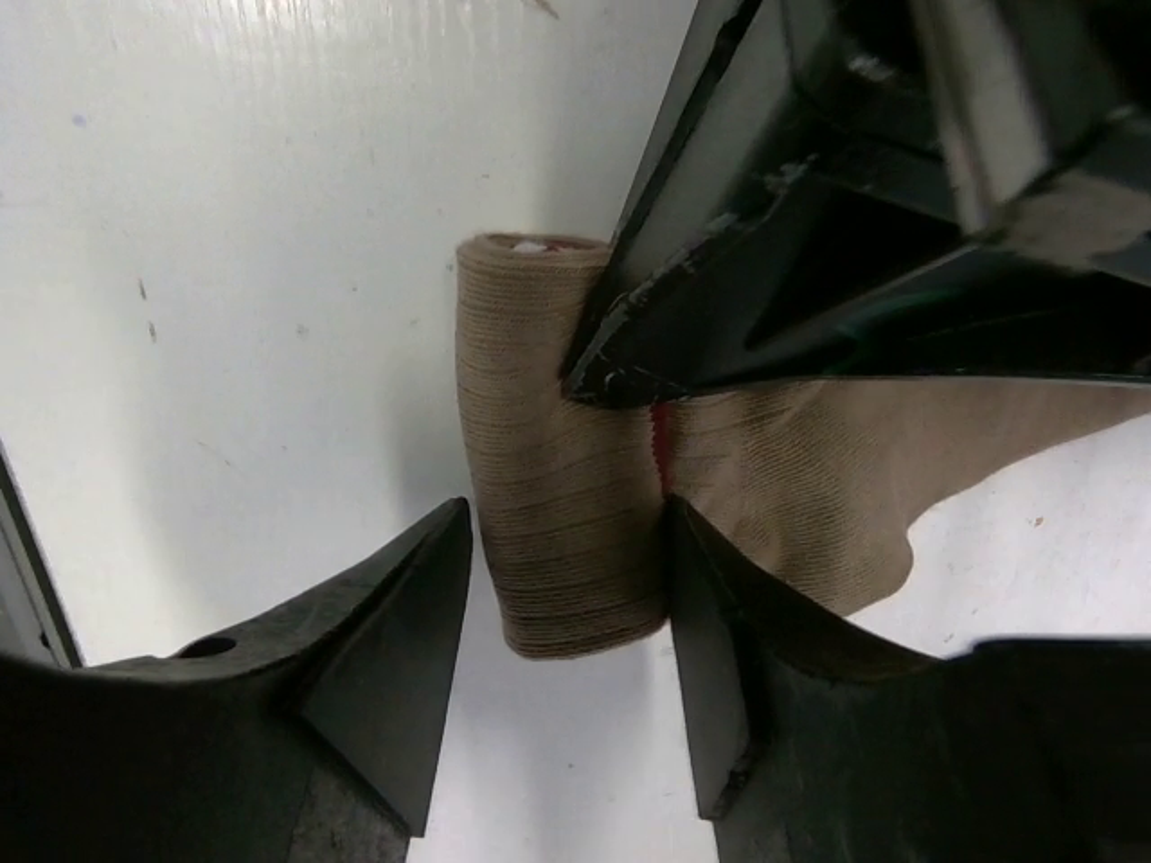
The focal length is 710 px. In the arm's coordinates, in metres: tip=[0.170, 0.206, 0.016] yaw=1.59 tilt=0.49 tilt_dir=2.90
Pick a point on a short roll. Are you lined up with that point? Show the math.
Short roll: pixel (549, 450)
Where the gripper would land: (565, 515)
Error right in the image ≈ -0.004 m
Error up in the image ≈ 0.019 m
Image right, in the arm's axes = (cos(yaw), sin(yaw)) = (cos(1.59), sin(1.59)) = (-0.019, 1.000)
Image up, in the arm's axes = (-sin(yaw), cos(yaw)) = (-1.000, -0.019)
Move = error right × image right + error up × image up = -0.004 × (-0.019, 1.000) + 0.019 × (-1.000, -0.019) = (-0.019, -0.004) m
Goal = tip + move = (0.170, 0.206) + (-0.019, -0.004) = (0.151, 0.202) m
Distance to move = √((-0.019)² + (-0.004)²) = 0.019 m
Lined up (within 0.02 m)? 0.019 < 0.02, so yes
